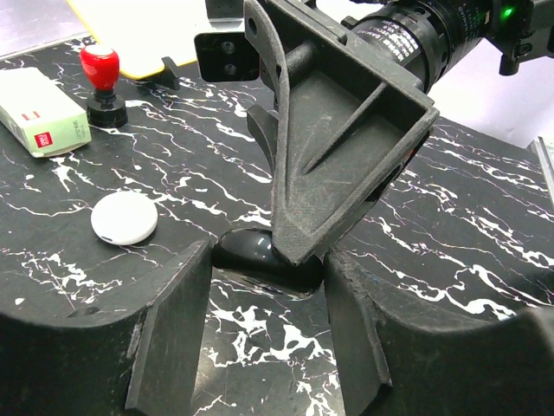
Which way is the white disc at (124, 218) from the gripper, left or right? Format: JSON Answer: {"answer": "left"}
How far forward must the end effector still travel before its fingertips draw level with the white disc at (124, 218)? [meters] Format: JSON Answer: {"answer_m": 0.084}
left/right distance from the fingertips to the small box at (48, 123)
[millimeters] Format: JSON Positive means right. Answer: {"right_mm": -195}
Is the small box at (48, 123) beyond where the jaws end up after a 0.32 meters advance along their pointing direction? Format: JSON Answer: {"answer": false}
